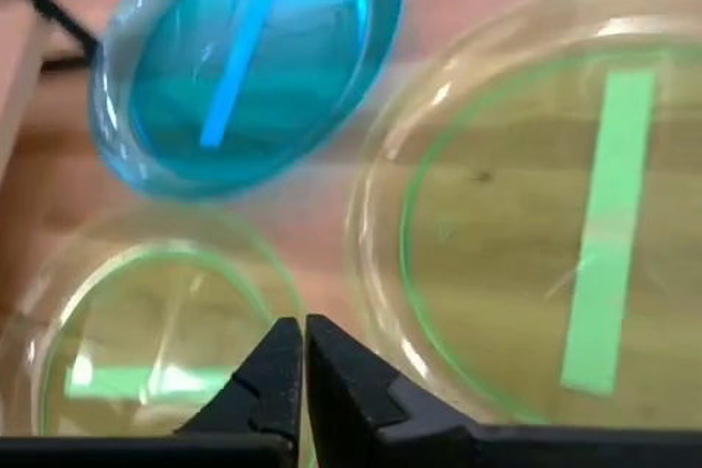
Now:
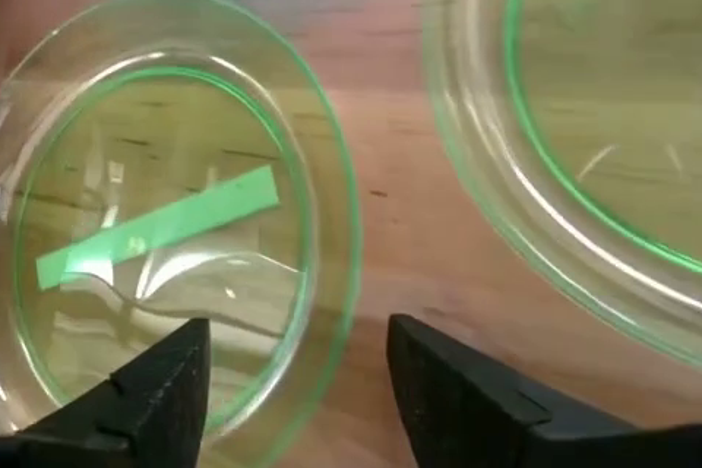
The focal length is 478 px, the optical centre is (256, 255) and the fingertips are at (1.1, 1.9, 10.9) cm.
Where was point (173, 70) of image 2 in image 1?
[174, 256]
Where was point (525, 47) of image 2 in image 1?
[409, 251]
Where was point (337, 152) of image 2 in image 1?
[290, 313]
